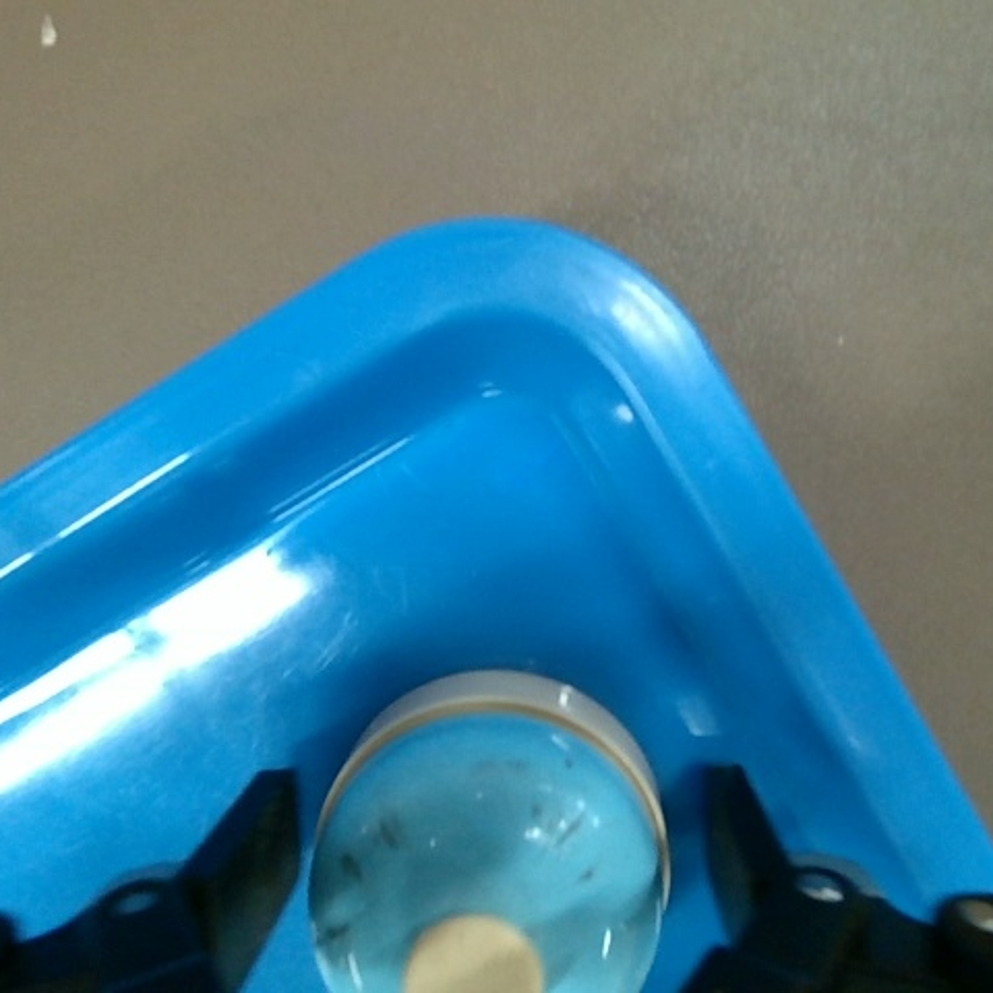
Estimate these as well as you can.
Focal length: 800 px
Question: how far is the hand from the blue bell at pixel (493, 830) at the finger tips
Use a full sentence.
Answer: The separation between the fingertips and the blue bell at pixel (493, 830) measures 0.048 meters.

